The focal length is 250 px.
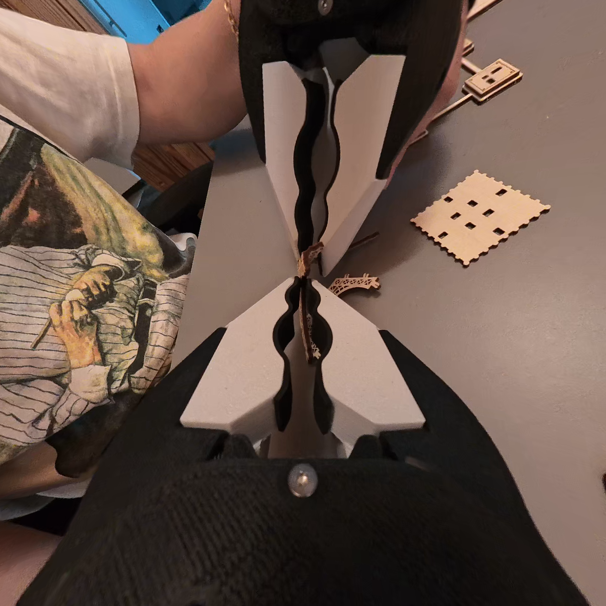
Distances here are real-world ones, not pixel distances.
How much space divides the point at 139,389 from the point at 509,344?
288 millimetres

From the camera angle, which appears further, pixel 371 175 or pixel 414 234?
pixel 414 234

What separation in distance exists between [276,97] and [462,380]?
0.159 meters

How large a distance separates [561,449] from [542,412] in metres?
0.013

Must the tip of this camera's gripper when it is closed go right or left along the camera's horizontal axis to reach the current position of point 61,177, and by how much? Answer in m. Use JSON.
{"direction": "left", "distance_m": 0.241}

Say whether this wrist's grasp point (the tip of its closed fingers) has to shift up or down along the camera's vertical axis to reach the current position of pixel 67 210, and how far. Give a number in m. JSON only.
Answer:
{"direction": "up", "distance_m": 0.078}

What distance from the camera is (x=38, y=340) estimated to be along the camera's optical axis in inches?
8.70

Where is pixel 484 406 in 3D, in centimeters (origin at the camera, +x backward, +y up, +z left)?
(-11.0, -4.5, -7.8)

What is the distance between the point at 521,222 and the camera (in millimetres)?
129

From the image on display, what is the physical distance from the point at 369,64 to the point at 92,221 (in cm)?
30.3

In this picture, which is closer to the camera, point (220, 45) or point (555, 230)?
point (555, 230)

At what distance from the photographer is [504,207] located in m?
0.136

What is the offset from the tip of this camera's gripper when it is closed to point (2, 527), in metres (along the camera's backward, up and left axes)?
(-0.063, -0.204, 0.255)

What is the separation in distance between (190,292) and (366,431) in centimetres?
23.8

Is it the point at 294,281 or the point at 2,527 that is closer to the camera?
the point at 294,281

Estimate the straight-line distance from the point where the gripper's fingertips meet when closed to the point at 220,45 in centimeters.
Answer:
24.9

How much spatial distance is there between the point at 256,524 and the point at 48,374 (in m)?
0.275

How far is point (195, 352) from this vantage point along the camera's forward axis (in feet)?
0.275

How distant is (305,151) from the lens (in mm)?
133

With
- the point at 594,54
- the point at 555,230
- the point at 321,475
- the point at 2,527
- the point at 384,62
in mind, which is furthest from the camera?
the point at 2,527

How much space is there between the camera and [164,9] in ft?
12.127

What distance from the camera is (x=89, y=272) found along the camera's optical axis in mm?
258

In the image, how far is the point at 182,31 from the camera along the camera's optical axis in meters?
0.246

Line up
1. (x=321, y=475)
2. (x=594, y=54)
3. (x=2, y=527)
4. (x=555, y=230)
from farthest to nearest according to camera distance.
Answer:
(x=2, y=527) → (x=594, y=54) → (x=555, y=230) → (x=321, y=475)

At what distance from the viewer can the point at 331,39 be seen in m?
0.107

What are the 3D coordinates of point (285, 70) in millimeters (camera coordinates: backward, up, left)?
(-114, 104, 8)

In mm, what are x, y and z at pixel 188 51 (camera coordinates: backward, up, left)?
(-249, 246, 112)
